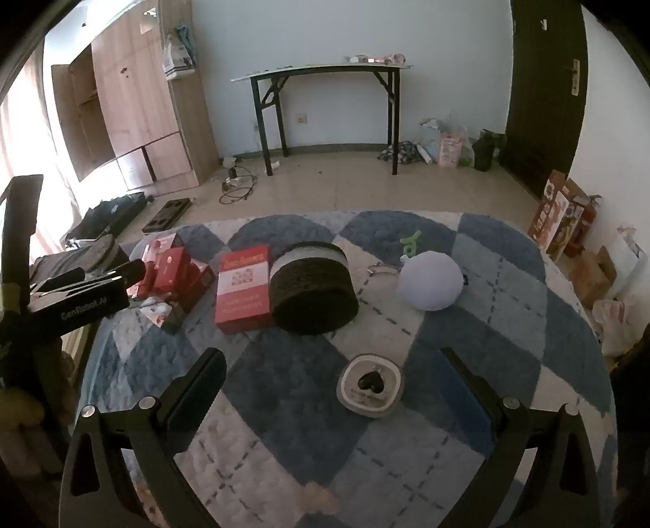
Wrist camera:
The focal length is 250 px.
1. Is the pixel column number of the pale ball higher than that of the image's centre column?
yes
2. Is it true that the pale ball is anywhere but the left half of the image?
yes
